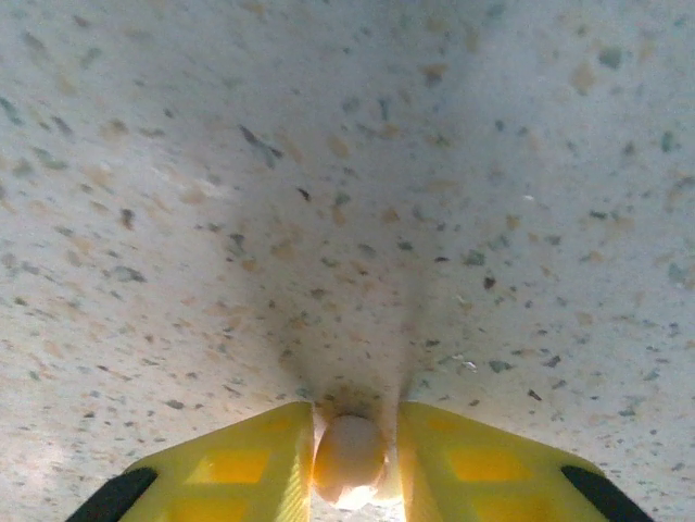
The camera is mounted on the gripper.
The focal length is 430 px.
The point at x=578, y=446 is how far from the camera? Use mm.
96 millimeters.
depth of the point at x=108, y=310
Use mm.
80 millimeters.
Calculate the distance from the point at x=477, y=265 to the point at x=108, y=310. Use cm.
6.8 centimeters.
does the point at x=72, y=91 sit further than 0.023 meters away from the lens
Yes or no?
Yes.
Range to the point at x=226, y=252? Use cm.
7.1 centimeters.
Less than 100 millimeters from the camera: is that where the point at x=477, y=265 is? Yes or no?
Yes.
